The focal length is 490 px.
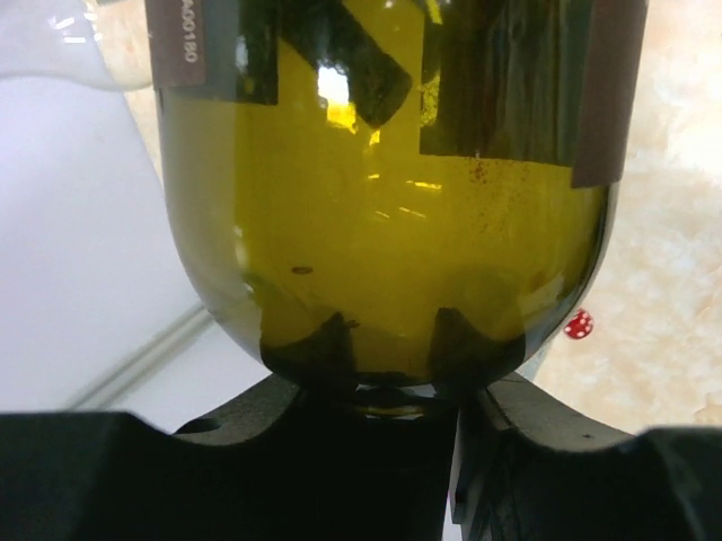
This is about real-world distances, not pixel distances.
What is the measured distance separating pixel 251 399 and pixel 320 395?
1.3cm

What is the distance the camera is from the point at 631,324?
365 millimetres

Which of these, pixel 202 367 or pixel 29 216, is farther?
pixel 202 367

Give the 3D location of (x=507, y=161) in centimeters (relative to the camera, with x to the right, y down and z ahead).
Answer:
(2.0, -1.5, 6.6)

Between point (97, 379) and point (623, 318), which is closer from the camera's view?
point (623, 318)

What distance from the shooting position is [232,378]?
69.0 cm

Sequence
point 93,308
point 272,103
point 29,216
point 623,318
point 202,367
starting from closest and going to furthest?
point 272,103, point 623,318, point 29,216, point 93,308, point 202,367

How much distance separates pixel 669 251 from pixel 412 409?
308 mm

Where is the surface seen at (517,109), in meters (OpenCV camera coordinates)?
(0.021, -0.022, 0.064)

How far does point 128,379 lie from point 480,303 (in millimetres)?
721

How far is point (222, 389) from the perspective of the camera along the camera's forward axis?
0.68 m

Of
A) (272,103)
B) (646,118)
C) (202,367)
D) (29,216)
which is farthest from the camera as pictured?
(202,367)

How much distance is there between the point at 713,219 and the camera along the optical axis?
288 mm

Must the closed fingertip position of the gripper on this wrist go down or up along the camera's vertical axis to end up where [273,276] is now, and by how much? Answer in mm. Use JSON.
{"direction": "up", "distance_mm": 18}

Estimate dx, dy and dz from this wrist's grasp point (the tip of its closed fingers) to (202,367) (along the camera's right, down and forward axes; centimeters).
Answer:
(-23.6, 12.0, 56.5)

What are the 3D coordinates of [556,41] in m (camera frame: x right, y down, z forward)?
(0.026, -0.031, 0.063)

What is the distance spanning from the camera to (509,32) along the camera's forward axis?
61mm

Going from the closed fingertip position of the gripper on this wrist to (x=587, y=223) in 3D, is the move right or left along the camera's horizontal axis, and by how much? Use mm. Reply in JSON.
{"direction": "right", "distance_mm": 25}

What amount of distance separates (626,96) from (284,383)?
78 millimetres

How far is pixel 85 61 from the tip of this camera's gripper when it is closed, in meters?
0.28

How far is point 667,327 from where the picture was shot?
348 mm

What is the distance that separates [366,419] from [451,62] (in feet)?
0.21

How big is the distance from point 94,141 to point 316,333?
24.61 inches

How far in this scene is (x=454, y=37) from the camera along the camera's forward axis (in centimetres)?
6.0

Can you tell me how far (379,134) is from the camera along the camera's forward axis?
6.4 cm

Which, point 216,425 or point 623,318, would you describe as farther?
point 623,318

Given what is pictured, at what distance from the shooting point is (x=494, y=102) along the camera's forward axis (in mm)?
63
